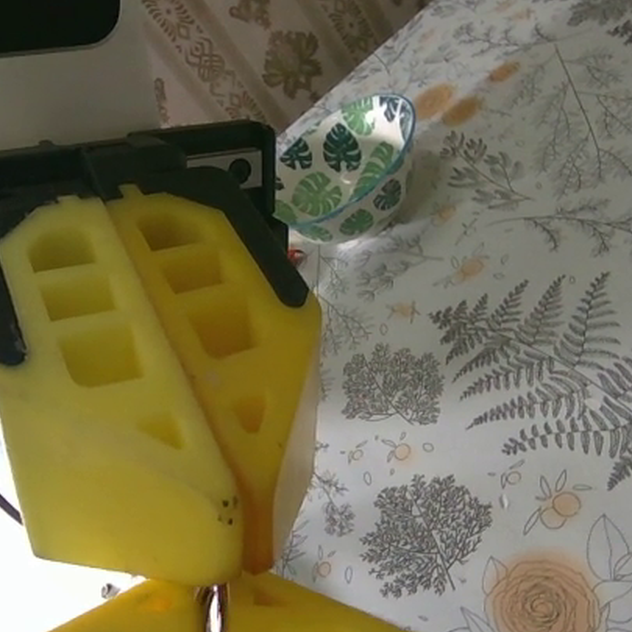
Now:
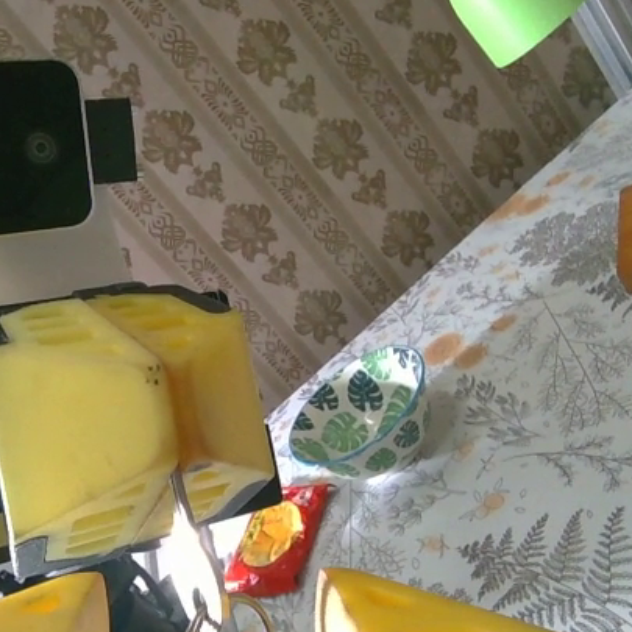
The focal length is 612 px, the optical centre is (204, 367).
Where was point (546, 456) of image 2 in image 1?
[534, 220]
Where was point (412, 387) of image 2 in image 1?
[396, 144]
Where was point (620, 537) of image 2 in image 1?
[600, 302]
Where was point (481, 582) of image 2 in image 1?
[450, 347]
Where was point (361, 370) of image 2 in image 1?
[340, 124]
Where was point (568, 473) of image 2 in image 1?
[556, 238]
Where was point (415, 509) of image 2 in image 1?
[387, 275]
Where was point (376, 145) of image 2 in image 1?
out of view
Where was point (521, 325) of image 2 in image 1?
[525, 74]
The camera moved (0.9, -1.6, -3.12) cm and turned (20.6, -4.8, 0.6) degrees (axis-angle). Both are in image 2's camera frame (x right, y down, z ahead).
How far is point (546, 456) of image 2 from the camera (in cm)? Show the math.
Match in image 1: (534, 220)
Lens distortion: small
With the camera's turn undone = (534, 220) rotated by (-20.6, 4.8, -0.6) degrees = (595, 438)
Parallax in x = 595 − 546 = 49 px
Pixels from centre = 595 − 204 = 391 px
Depth = (focal length × move right − pixels from centre × move ahead) / parallax = (612 × 0.9 − 391 × (-3.12)) / 49 = (550.8 − (-1219.92)) / 49 = 1770.72 / 49 = 36.1 cm
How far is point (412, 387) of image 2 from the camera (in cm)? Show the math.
Match in image 1: (396, 144)
Lens distortion: small
With the camera's turn undone = (396, 144) rotated by (-20.6, 4.8, -0.6) degrees = (439, 368)
Parallax in x = 439 − 412 = 27 px
Pixels from centre = 439 − 204 = 235 px
Depth = (focal length × move right − pixels from centre × move ahead) / parallax = (612 × 0.9 − 235 × (-3.12)) / 27 = (550.8 − (-733.2)) / 27 = 1284 / 27 = 47.6 cm
